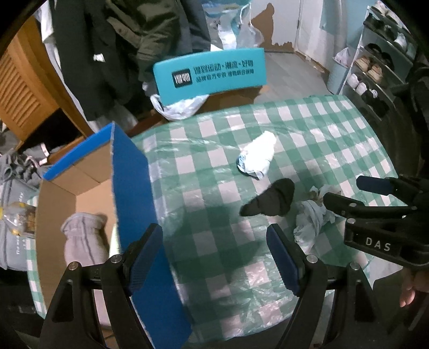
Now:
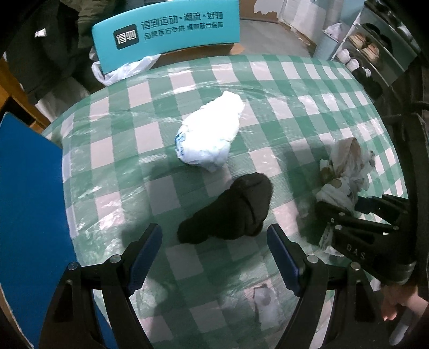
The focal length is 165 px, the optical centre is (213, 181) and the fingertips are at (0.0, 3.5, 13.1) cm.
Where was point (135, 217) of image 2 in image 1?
[212, 205]
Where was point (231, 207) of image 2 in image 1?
[271, 196]
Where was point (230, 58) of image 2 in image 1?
[264, 105]
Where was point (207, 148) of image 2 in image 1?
[259, 164]
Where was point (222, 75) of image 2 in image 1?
[260, 118]
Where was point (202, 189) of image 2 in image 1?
[253, 189]
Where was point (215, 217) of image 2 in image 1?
[264, 200]
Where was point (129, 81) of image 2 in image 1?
[198, 118]
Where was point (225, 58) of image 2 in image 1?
[261, 105]
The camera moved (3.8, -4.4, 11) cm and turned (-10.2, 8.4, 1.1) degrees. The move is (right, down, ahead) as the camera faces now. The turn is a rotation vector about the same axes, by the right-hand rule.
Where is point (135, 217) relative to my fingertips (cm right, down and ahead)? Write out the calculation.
Match in image 1: (212, 205)
Lens distortion: too large to triangulate
Depth by eye ≈ 14.8 cm
Right of the camera ≈ -7.7 cm
Down from the camera ≈ 3.6 cm
Offset = (right, down, depth) - fingertips = (-7.7, 3.6, 14.8) - (0.0, 3.5, 13.1) = (-7.7, 0.1, 1.7) cm
Would the fingertips close on that exact spot? no
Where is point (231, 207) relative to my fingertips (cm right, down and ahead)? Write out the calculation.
Match in image 1: (271, 196)
Lens distortion: small
Without the rotation = (271, 196) rotated by (10.2, -8.4, -1.1) degrees = (245, 166)
Parallax in y = 166 - 207 = -41 px
Pixels from centre = 166 - 181 = -15 px
Depth = (focal length · move down - pixels from centre · move ahead) / parallax = (165 · (-4.4) - (-15) · 11) / (-41) = (-726 - (-165)) / (-41) = -561 / (-41) = 13.7 cm
Right of the camera = (x - centre x) · depth / focal length = (231 - 213) · 13.7 / 165 = 1.5 cm
Down from the camera = (y - centre y) · depth / focal length = (207 - 181) · 13.7 / 165 = 2.2 cm
Offset = (right, down, depth) - fingertips = (1.5, 2.2, 13.7) - (0.0, 3.5, 13.1) = (1.5, -1.3, 0.6) cm
Would the fingertips close on that exact spot? maybe
